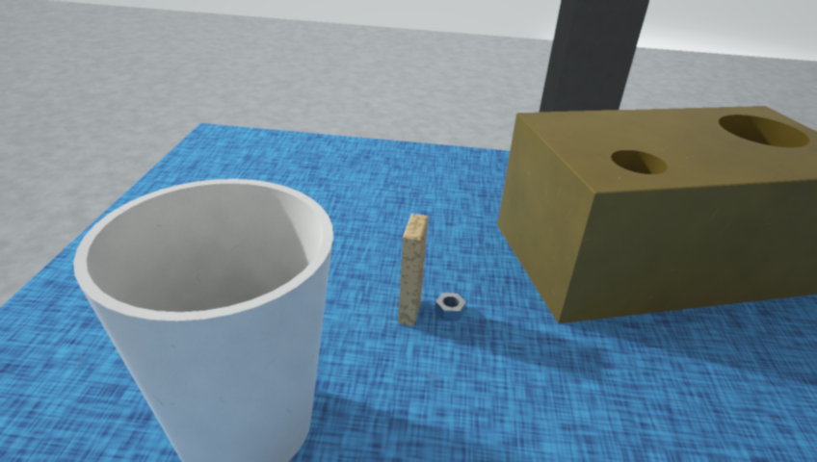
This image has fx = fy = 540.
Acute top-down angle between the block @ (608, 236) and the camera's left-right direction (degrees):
12 degrees
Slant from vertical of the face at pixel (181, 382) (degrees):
7 degrees
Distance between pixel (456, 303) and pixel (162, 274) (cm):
14 centimeters
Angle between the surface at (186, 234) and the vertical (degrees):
7 degrees
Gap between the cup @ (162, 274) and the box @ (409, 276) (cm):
5 centimeters
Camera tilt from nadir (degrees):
56 degrees
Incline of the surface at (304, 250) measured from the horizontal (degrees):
83 degrees
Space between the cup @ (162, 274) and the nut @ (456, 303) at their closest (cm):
7 centimeters
